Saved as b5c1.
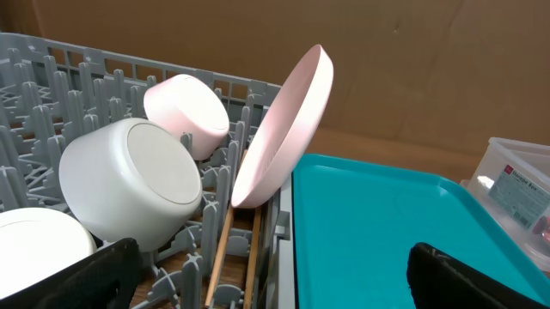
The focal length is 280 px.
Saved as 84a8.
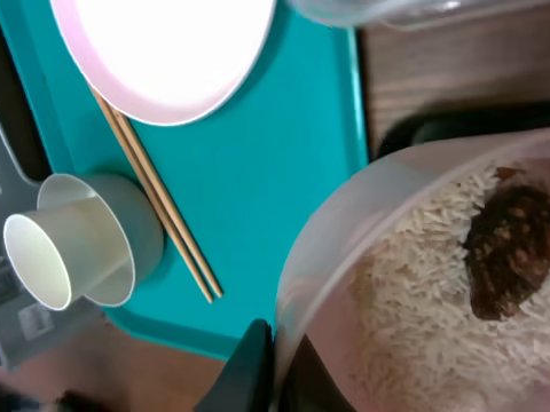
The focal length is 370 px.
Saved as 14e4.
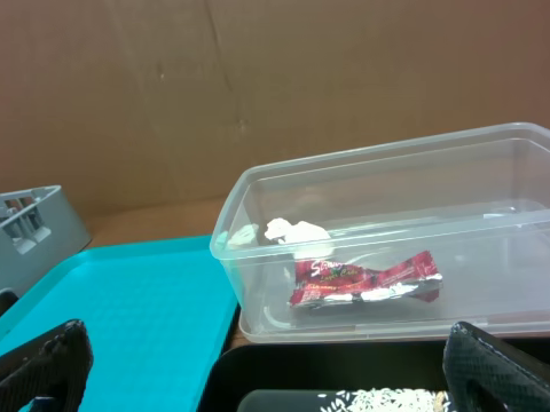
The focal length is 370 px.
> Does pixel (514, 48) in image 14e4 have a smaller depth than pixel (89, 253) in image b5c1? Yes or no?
no
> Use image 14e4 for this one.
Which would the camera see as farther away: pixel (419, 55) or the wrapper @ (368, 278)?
pixel (419, 55)
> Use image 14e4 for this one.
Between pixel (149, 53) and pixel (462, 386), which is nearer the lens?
pixel (462, 386)
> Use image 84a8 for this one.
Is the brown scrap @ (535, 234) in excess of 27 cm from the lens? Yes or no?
no
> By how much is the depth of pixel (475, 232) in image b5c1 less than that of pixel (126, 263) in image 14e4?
12.4 cm
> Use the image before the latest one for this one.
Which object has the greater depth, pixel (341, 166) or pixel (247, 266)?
pixel (247, 266)
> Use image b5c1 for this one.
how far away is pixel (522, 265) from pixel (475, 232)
6.1 cm
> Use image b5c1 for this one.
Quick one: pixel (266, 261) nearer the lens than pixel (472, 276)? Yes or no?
no
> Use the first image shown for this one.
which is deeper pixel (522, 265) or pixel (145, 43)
pixel (145, 43)
